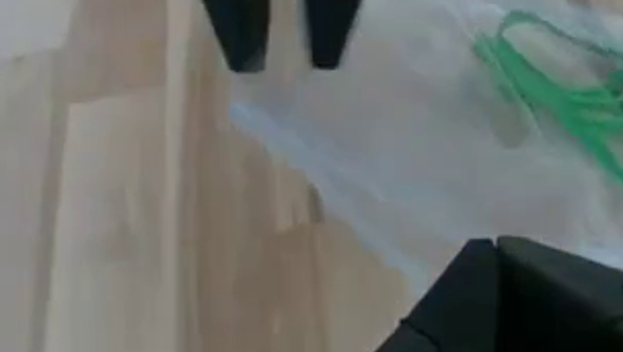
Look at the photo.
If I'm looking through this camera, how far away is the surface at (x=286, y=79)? 11.3 in
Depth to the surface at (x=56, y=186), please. 11.5 in
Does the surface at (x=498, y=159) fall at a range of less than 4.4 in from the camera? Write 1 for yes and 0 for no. 0
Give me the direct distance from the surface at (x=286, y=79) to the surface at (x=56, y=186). 4.0 in
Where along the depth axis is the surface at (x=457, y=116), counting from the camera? 10.1 in
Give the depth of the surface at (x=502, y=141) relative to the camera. 9.7 in
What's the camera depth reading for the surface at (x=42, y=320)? 10.4 in
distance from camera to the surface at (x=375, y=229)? 9.6 in
